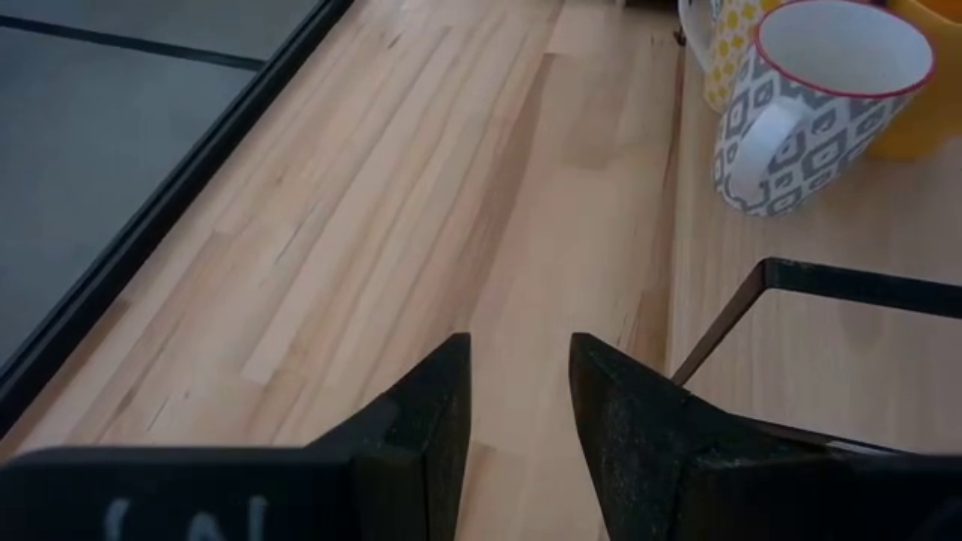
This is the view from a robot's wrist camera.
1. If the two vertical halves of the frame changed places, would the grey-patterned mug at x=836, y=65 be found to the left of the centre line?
yes
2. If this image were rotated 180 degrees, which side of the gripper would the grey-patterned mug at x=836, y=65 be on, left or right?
left
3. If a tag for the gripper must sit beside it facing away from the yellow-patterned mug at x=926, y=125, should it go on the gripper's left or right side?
left
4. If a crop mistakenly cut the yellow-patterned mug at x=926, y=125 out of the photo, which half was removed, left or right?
right
